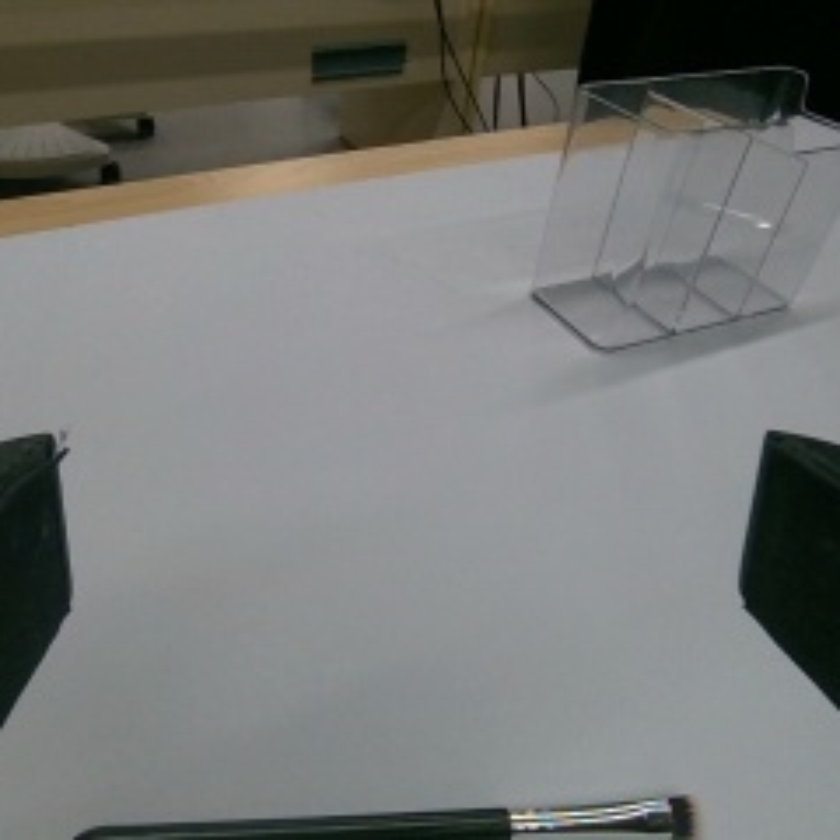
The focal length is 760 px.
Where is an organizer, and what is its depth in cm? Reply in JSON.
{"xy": [694, 211], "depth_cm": 30.4}
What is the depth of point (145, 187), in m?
0.503
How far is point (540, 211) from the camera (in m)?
0.459
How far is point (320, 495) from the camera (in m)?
0.267
